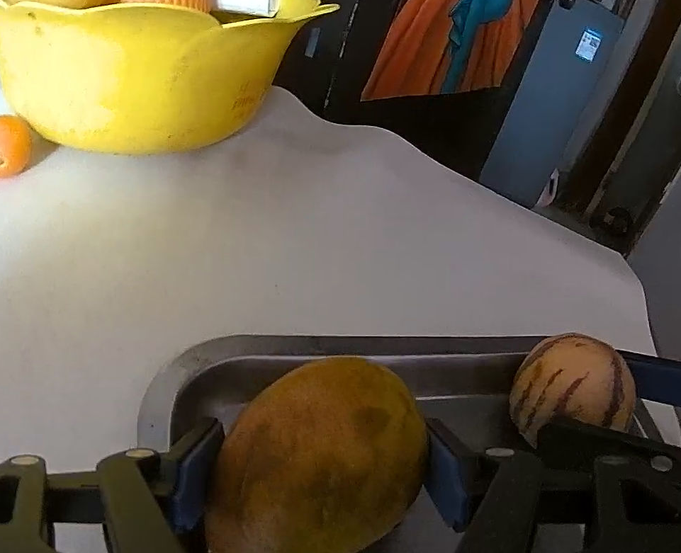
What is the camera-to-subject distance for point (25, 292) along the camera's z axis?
18.5 cm

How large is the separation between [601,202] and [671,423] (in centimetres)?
214.3

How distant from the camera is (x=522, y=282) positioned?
30.0 cm

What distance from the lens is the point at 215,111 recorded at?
0.269m

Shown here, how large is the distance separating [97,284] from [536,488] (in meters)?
0.183

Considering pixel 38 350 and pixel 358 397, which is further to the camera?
pixel 38 350

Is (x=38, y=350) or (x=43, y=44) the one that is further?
(x=43, y=44)

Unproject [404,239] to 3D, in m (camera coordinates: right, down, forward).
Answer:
(0.036, -0.021, 0.293)

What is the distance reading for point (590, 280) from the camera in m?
0.334

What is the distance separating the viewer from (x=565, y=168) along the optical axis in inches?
85.17

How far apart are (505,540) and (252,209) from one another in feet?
0.753

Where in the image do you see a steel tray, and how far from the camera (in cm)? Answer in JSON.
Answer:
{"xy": [201, 369], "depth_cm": 17.2}

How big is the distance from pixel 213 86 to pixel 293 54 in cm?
33.9

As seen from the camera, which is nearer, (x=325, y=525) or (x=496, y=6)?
(x=325, y=525)

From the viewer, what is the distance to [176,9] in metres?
0.191

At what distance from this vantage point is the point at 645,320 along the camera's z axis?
319 millimetres

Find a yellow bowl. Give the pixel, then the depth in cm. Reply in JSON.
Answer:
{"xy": [144, 81], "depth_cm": 22.5}

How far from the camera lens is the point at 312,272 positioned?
0.816 ft

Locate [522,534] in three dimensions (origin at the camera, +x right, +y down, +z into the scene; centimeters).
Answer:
(2.8, 3.8, 6.8)

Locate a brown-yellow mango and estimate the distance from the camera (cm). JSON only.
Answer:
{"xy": [318, 470], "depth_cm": 11.1}
